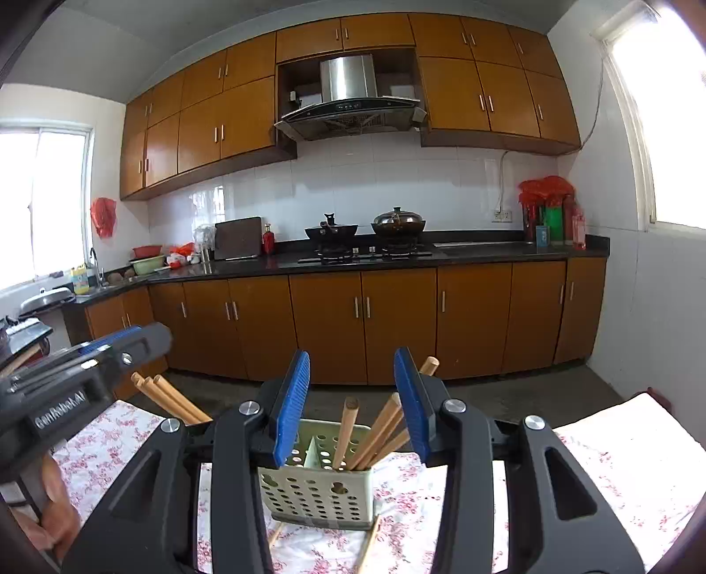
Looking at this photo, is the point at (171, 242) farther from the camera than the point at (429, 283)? yep
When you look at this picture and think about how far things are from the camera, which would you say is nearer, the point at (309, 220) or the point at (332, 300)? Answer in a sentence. That's the point at (332, 300).
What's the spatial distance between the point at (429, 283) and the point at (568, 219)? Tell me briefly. About 1.13 m.
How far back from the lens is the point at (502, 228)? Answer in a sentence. I'd say 1.69 m.
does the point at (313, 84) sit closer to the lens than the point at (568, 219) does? nope
